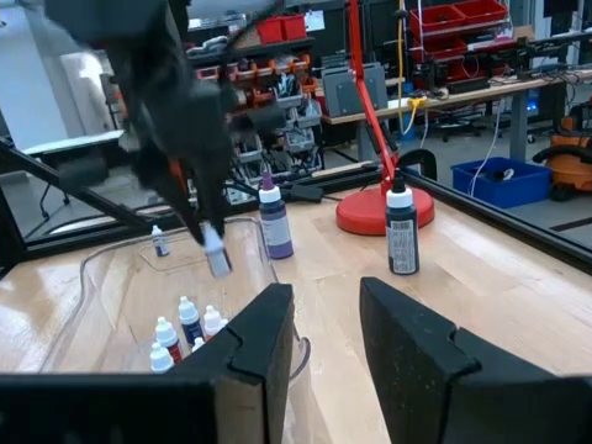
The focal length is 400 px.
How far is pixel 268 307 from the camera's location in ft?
0.274

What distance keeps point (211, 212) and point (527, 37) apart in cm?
401.5

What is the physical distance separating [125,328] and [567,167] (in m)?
2.355

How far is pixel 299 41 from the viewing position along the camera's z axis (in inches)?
83.16

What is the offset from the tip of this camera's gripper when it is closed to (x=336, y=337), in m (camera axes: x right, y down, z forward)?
(0.029, 0.090, 0.268)

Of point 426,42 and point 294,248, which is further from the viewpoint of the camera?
point 426,42

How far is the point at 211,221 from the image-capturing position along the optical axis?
34.5 centimetres

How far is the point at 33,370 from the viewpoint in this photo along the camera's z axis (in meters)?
0.406

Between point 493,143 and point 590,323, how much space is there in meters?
2.831

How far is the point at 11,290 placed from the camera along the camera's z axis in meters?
0.605

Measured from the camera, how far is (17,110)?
3.582 meters

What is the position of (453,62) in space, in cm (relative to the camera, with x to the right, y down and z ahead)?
(134.0, -136.3, 341.3)

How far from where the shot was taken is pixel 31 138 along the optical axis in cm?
365.7

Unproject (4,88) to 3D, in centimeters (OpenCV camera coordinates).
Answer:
(-263.4, -120.8, 351.6)

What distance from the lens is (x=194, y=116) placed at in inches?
10.32

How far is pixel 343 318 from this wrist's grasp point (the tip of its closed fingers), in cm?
30.6

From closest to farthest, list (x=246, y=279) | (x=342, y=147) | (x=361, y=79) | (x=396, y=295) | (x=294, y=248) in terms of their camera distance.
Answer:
(x=396, y=295)
(x=246, y=279)
(x=294, y=248)
(x=361, y=79)
(x=342, y=147)

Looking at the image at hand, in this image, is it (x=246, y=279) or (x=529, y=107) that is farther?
(x=529, y=107)

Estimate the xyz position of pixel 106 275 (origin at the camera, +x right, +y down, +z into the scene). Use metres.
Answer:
(-0.287, 0.081, 0.597)

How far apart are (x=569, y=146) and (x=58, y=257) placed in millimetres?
2319

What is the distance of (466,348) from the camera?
6.7 centimetres

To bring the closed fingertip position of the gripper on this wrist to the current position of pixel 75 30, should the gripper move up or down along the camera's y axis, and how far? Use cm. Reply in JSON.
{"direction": "up", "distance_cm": 12.2}

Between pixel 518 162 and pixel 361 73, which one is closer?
pixel 361 73

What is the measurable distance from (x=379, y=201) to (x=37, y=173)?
583 millimetres

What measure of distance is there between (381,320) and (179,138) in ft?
0.711

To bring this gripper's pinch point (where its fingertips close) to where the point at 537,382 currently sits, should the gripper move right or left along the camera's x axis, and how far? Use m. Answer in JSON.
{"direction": "right", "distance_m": 0.017}

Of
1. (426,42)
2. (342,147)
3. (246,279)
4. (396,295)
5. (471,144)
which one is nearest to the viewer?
(396,295)
